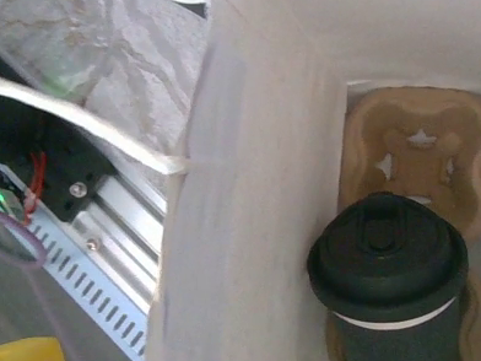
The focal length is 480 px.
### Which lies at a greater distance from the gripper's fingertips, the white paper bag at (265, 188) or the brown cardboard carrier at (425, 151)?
The brown cardboard carrier

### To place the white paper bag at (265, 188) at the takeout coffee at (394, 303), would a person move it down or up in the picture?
Down

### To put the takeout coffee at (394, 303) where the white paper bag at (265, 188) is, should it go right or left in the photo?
Left

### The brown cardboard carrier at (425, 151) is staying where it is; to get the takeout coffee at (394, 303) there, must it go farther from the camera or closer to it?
Farther

